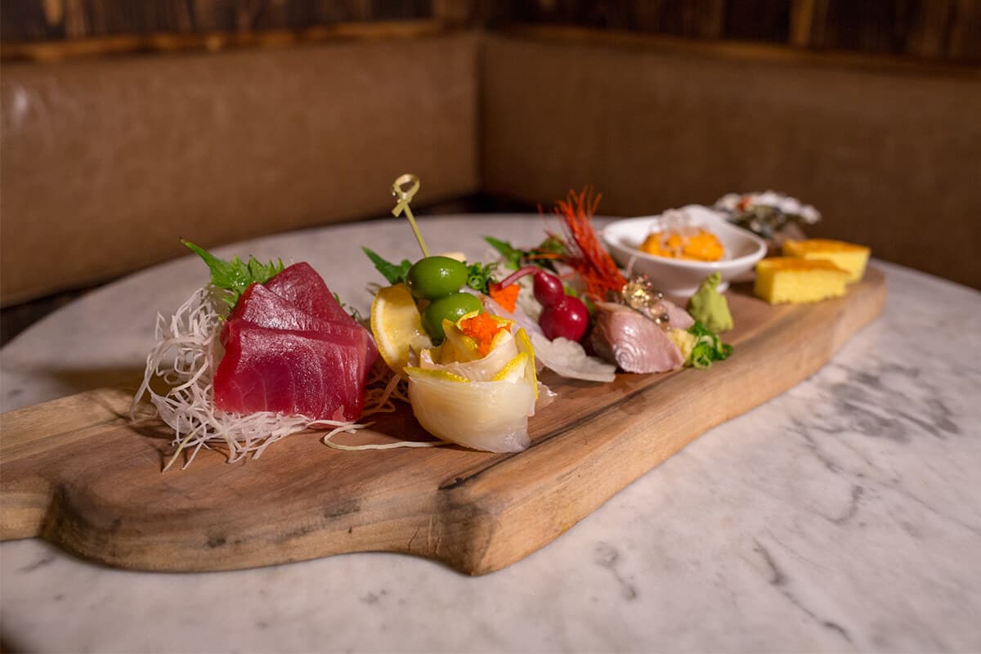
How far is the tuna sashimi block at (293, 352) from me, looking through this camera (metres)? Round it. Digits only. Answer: 0.55
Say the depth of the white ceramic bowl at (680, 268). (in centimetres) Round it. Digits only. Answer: 70
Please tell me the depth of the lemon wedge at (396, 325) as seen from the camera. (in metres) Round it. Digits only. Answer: 0.58
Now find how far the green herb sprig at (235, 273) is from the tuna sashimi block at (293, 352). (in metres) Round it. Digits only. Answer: 0.05
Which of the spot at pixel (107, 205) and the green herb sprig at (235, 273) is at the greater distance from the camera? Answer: spot at pixel (107, 205)
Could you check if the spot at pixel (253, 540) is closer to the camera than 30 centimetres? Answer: nope
